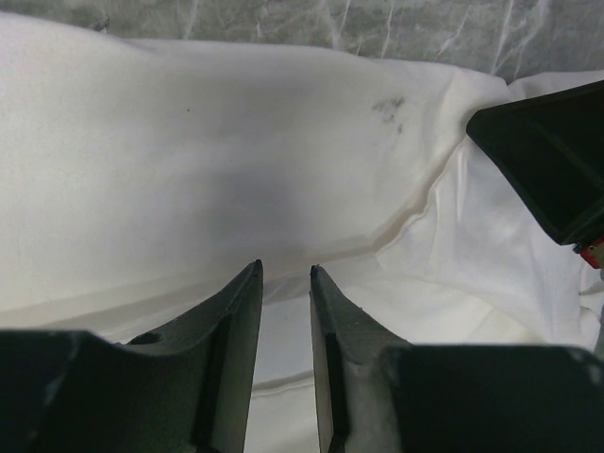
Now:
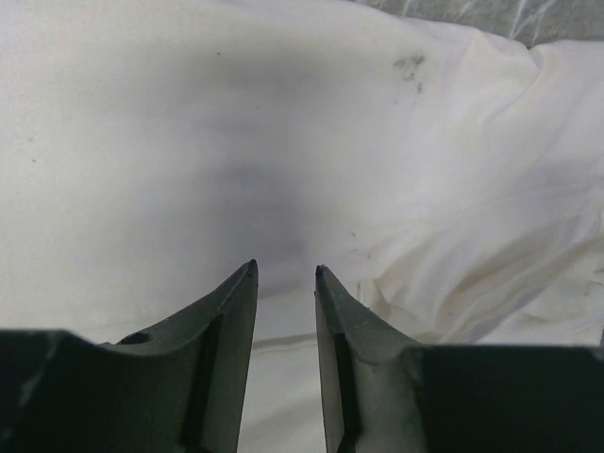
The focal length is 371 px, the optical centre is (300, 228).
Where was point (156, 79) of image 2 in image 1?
[126, 140]
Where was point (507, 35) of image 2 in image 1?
[488, 70]
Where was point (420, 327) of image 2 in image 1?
hidden
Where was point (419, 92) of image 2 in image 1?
[400, 132]
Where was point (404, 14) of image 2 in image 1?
[382, 56]
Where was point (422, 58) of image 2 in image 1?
[401, 100]
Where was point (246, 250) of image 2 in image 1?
hidden
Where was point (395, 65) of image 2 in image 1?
[374, 108]
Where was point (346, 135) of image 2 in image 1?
[326, 180]
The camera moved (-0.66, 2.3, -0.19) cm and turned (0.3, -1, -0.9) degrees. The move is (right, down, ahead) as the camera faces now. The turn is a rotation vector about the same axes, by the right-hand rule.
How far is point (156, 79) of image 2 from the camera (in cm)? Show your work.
In image 1: (126, 140)
Lens distortion: small
With the camera's turn undone = (126, 140) rotated by (-0.3, 1, 0.9) degrees = (135, 140)
Parallax in y = 140 - 79 = 61 px
Pixels from centre = 140 - 228 = -88 px
Depth = (focal length * move down - pixels from centre * move ahead) / parallax = (371 * 2.3 - (-88) * (-0.19)) / 61 = (853.3 - 16.72) / 61 = 836.58 / 61 = 13.7 cm
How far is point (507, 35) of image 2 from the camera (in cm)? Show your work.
In image 1: (488, 70)
Lens distortion: small
With the camera's turn undone = (488, 70) rotated by (-0.3, 1, 0.9) degrees = (498, 74)
Parallax in y = 74 - 35 = 39 px
Pixels from centre = 74 - 228 = -154 px
Depth = (focal length * move down - pixels from centre * move ahead) / parallax = (371 * 2.3 - (-154) * (-0.19)) / 39 = (853.3 - 29.26) / 39 = 824.04 / 39 = 21.1 cm
